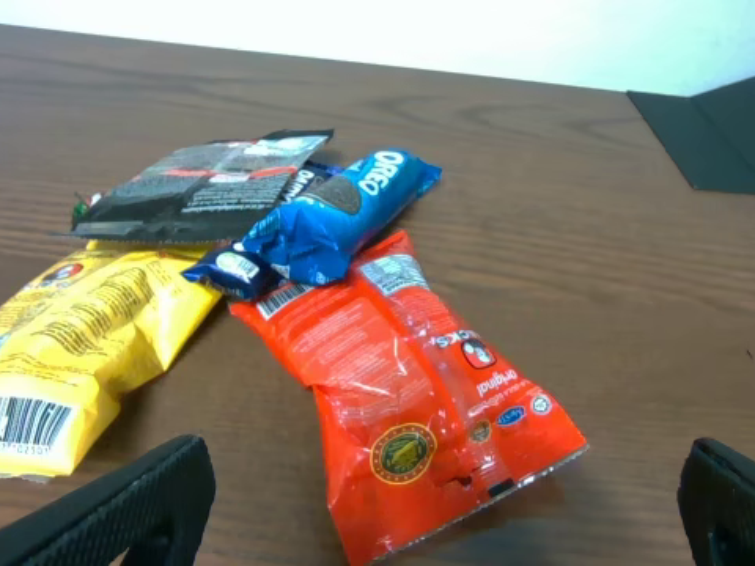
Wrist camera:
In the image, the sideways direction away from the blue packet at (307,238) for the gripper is right.
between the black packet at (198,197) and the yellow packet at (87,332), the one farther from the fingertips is the black packet.
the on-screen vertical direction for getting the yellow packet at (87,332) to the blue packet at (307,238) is up
